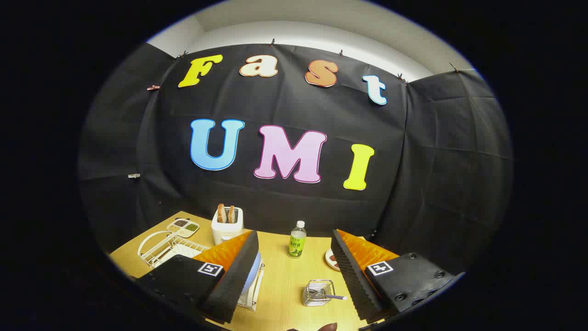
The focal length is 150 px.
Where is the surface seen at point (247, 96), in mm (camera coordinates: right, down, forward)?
(-264, -449, 666)

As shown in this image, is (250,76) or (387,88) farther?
(387,88)

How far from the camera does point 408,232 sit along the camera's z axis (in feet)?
2.282

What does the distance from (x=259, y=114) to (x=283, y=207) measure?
57.3cm

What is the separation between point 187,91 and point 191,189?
0.686 metres

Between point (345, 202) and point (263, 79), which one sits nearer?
point (263, 79)

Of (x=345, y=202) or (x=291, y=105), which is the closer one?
(x=291, y=105)

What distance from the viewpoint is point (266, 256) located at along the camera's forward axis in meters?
0.519

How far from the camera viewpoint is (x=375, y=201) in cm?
86.3

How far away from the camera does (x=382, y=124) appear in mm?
795

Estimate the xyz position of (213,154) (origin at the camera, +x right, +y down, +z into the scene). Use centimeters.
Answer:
(-44.2, -10.1, 69.2)

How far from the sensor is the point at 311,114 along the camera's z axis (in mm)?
726

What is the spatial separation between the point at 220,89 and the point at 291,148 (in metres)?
0.566

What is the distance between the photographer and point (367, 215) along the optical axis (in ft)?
2.859

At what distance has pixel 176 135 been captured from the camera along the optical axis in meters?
0.634

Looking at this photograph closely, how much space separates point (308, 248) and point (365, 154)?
2.135 feet

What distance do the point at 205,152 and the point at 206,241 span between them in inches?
19.99

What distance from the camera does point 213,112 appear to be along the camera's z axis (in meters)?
0.652

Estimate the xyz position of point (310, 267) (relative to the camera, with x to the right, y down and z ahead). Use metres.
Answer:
(0.047, 0.432, 0.477)

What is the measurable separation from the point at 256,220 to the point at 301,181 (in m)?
0.357

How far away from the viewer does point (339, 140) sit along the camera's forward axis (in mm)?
770
